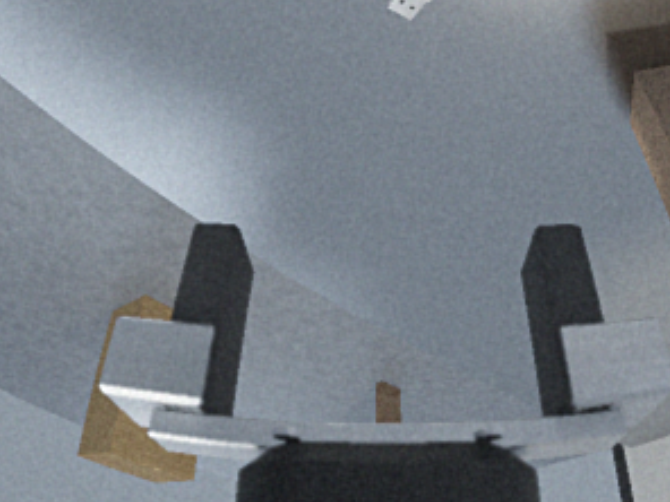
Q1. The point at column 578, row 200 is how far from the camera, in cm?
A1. 32.6 centimeters.

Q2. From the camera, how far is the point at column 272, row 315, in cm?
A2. 233.1 centimeters.

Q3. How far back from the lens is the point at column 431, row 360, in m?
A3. 2.636 meters.

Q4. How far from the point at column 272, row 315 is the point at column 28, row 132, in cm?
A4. 118.0 centimeters.

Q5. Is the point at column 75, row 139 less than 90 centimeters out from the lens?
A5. No.

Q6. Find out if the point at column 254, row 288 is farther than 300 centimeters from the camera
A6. No.

